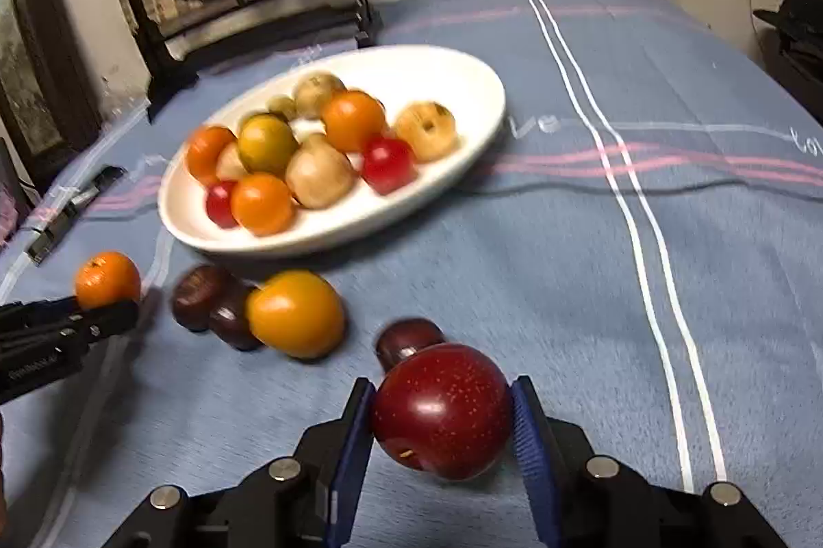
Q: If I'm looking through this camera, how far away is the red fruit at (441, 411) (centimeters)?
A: About 9.8 cm from the camera.
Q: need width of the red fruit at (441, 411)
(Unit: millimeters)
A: I'd estimate 36 mm.
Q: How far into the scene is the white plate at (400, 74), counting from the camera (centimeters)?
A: 33.2 cm from the camera.
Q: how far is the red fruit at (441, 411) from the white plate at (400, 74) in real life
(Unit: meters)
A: Estimated: 0.317 m.
